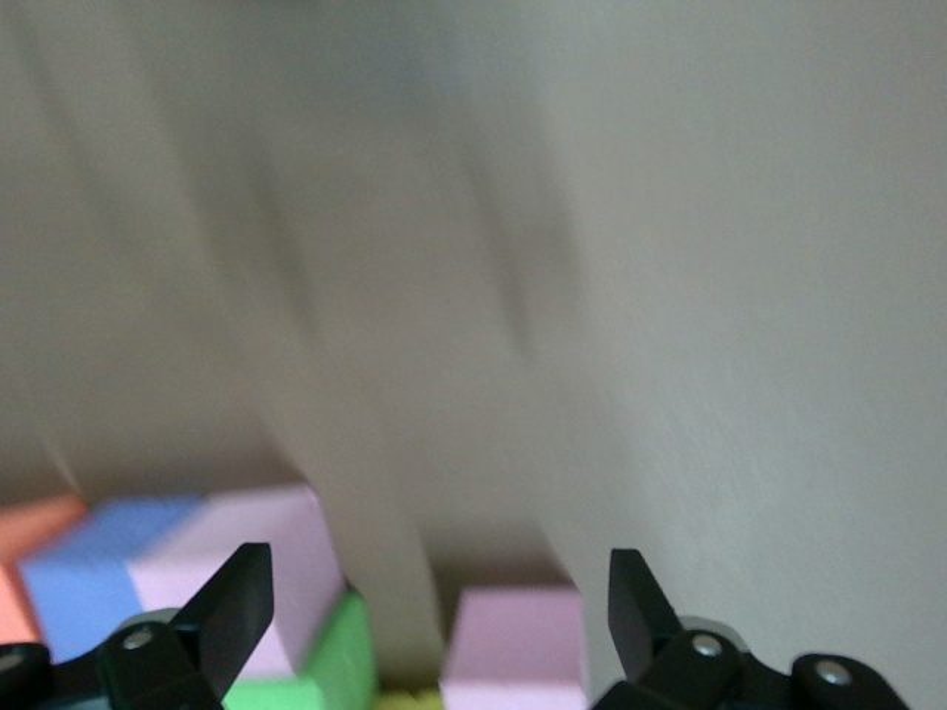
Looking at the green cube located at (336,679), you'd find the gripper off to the right in this shot.
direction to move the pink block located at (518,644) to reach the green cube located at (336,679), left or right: left
